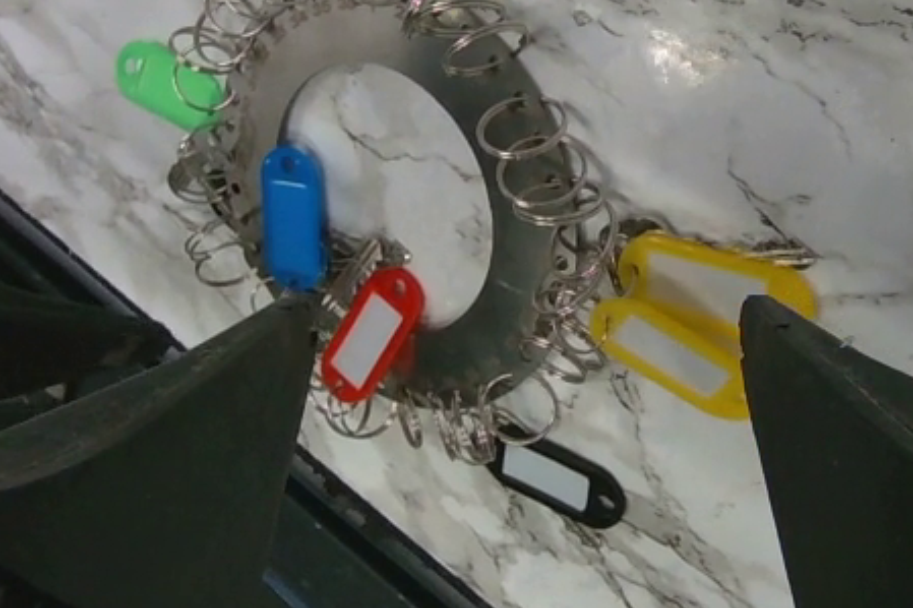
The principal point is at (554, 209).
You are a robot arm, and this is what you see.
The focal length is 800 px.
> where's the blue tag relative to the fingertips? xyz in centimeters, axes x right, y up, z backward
(-7.9, 3.1, -10.9)
